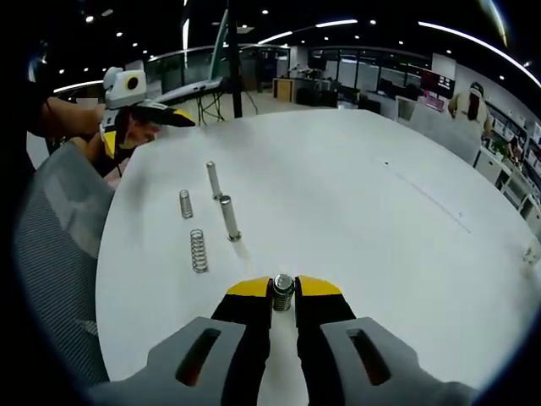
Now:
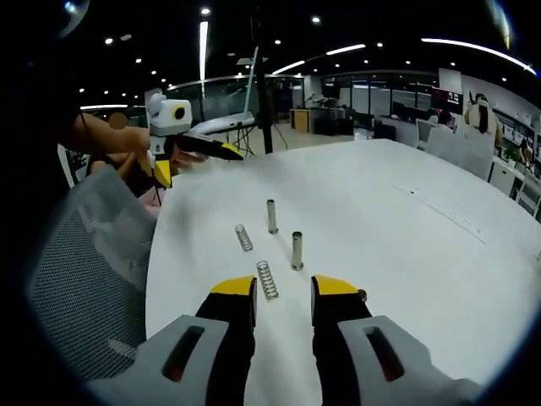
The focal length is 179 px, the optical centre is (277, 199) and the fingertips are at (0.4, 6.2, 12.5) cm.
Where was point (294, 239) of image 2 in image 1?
[222, 204]
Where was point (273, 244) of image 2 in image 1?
[215, 212]
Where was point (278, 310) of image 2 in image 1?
[206, 287]
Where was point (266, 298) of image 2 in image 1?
[195, 271]
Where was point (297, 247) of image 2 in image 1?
[227, 213]
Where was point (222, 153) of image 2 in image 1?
[174, 120]
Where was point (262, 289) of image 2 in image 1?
[193, 261]
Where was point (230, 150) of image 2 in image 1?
[182, 116]
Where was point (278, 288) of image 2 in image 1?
[209, 260]
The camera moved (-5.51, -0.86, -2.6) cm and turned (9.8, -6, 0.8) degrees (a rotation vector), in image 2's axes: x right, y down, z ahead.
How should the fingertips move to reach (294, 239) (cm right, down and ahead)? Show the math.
Same point in image 1: (222, 204)
Lens distortion: small
Corrected for the turn = (222, 204) rotated by (-9.8, 6, -0.8) degrees = (241, 235)
Disparity in x = 241 − 294 = -53 px
Pixels from centre = 241 − 277 = -36 px
Depth = (focal length × move right − pixels from centre × move ahead) / disparity = (179 × (-5.51) − (-36) × (-2.6)) / (-53) = (-986.29 − 93.6) / (-53) = -1079.89 / (-53) = 20.4 cm
Right of the camera = (x − centre x) × depth / focal length = (294 − 277) × 20.4 / 179 = 1.9 cm
Down from the camera = (y − centre y) × depth / focal length = (239 − 199) × 20.4 / 179 = 4.6 cm
From the fingertips = (right, down, depth) − fingertips = (1.9, 4.6, 20.4) − (0.4, 6.2, 12.5) = (1.5, -1.6, 7.9) cm
Between the fingers? no
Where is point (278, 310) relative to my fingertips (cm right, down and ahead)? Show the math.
Same point in image 1: (206, 287)
Lens distortion: too large to triangulate
Depth ≈ 17.1 cm
Right of the camera ≈ 0.1 cm
Down from the camera ≈ 12.3 cm
From the fingertips = (right, down, depth) − fingertips = (0.1, 12.3, 17.1) − (0.4, 6.2, 12.5) = (-0.3, 6.1, 4.6) cm
Between the fingers? no
